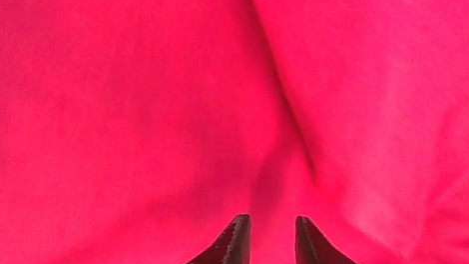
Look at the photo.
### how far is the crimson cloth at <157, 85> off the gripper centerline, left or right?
1.5 inches to the left

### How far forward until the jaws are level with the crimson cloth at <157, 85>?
1.2 inches

